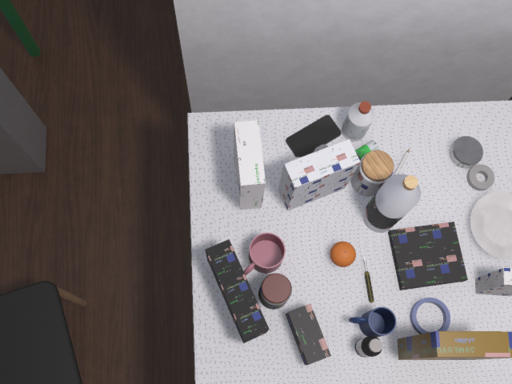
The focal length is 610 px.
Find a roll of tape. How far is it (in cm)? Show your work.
Pixel: (486, 174)
Edges: (471, 168), (490, 187)
Span in pixels = sqrt((490 - 471)^2 + (187 - 168)^2) = 27 px
Actual span ≈ 6.9 cm
Depth = focal length * actual span / span in pixels = 610 * 6.9 / 27 = 155.9 cm
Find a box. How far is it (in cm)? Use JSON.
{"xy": [318, 174], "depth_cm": 143.1}
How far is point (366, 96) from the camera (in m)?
2.091
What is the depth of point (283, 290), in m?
1.442
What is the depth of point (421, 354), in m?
1.345
